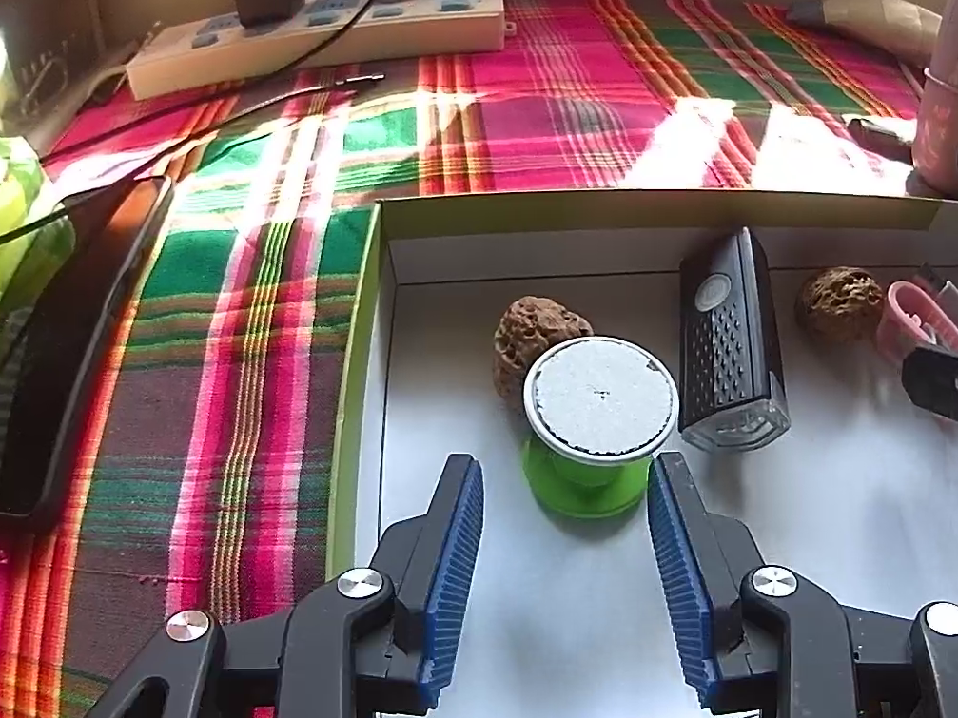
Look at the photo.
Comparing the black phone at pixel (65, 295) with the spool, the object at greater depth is the black phone.
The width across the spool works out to 3.1 cm.
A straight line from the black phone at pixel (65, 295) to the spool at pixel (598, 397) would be 21.8 cm long.
